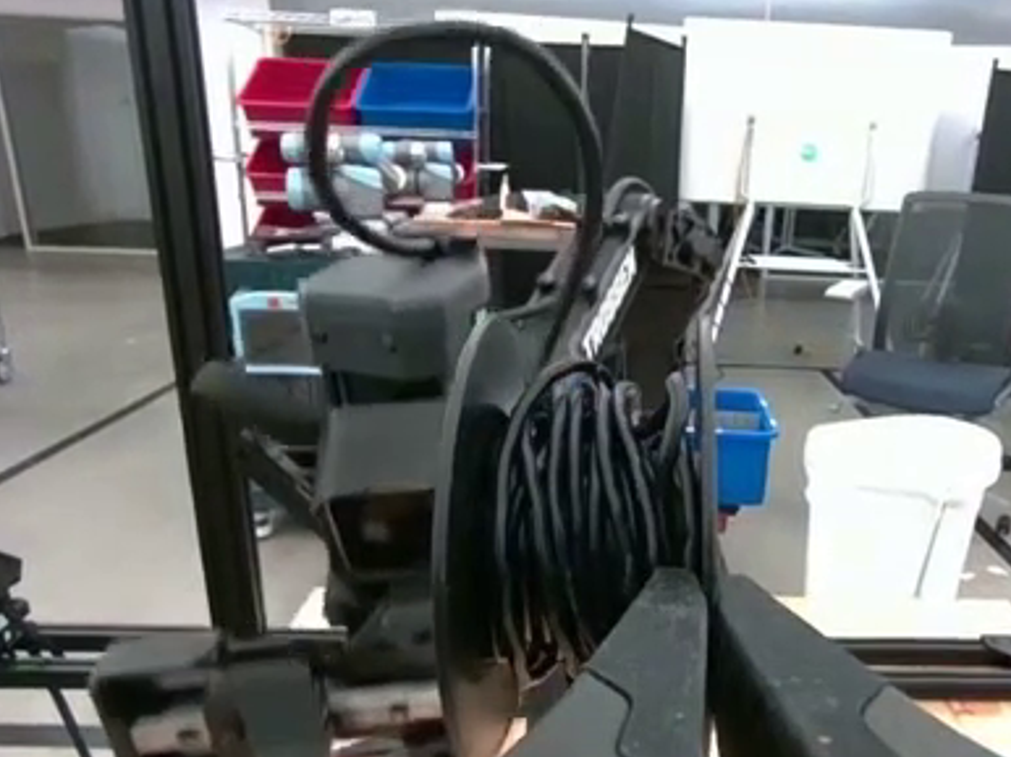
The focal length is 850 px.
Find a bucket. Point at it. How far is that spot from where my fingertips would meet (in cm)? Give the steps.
Where the fingertips would meet: pixel (709, 605), depth ≈ 10.9 cm
Bucket: pixel (899, 470), depth ≈ 180.9 cm
Ahead = object depth - fingertip depth = 180.9 - 10.9 = 170.0 cm
Right of the fingertips ≈ 57.1 cm
Down from the fingertips ≈ 0.2 cm
Total distance = sqrt(ahead^2 + right^2 + down^2) = sqrt(170.0^2 + 57.1^2 + 0.2^2) = 179.3 cm
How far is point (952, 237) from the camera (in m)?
3.019
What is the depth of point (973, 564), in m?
2.770
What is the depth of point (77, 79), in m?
5.321
